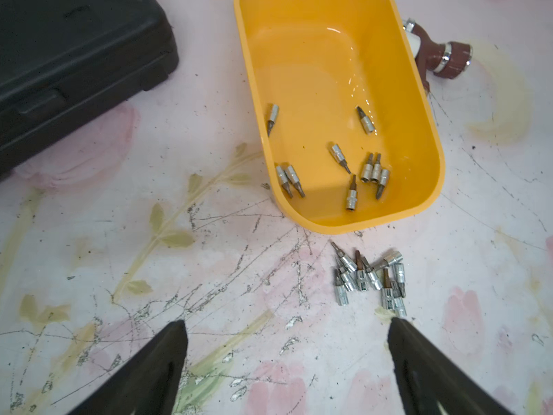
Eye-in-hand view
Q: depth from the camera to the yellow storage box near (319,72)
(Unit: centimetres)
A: about 27.2cm
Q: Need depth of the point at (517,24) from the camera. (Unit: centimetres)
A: about 34.6cm
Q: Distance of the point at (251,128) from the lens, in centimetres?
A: about 25.3cm
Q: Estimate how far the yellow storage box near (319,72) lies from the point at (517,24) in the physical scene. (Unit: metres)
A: about 0.364m
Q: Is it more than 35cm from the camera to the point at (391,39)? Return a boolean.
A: false
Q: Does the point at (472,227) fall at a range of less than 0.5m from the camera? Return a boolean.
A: true
